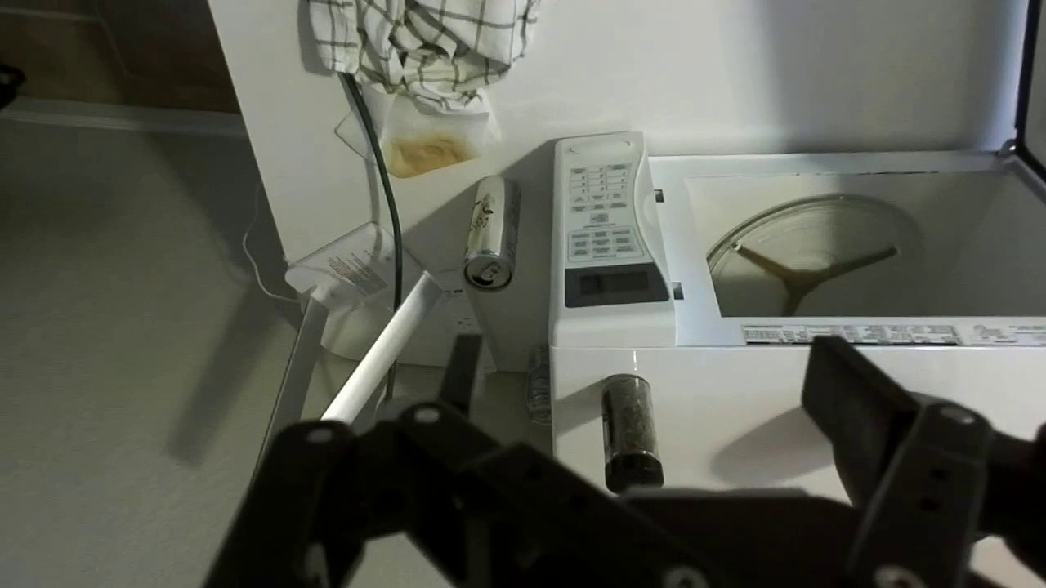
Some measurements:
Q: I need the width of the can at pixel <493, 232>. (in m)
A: About 0.054 m.
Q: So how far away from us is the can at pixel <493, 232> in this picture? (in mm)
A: It's about 659 mm away.
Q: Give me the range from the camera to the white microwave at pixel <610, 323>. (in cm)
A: Estimated at 47.3 cm.
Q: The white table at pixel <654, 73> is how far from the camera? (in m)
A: That's 0.639 m.
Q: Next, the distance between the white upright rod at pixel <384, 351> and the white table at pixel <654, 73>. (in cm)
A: Somewhere around 41.9 cm.
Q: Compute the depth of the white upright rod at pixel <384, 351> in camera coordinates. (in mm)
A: The depth is 660 mm.
